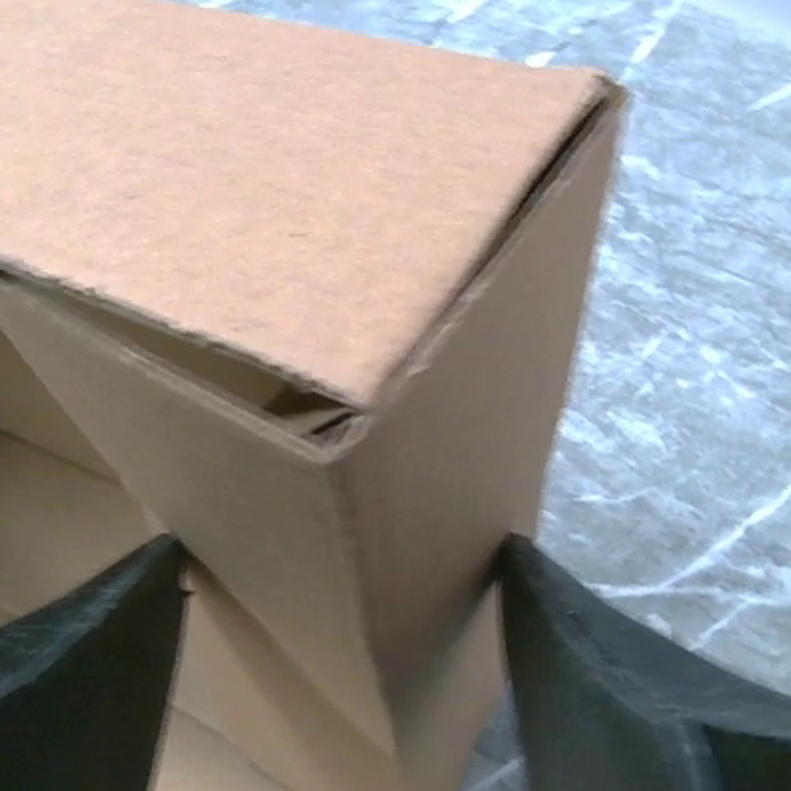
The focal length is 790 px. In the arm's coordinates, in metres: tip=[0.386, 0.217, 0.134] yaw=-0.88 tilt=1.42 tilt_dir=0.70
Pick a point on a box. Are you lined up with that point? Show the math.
Box: at (118, 270)
Where the gripper would land if lowered vertically: (338, 554)
Error right in the image ≈ -0.018 m
Error up in the image ≈ 0.000 m
Image right, in the arm's axes = (cos(yaw), sin(yaw)) = (cos(-0.88), sin(-0.88)) = (0.637, -0.771)
Image up, in the arm's axes = (-sin(yaw), cos(yaw)) = (0.771, 0.637)
Move = error right × image right + error up × image up = -0.018 × (0.637, -0.771) + 0.000 × (0.771, 0.637) = (-0.011, 0.014) m
Goal = tip + move = (0.386, 0.217) + (-0.011, 0.014) = (0.375, 0.231) m
Distance to move = √((-0.011)² + 0.014²) = 0.018 m
Lined up (within 0.02 m)? 0.018 < 0.02, so yes
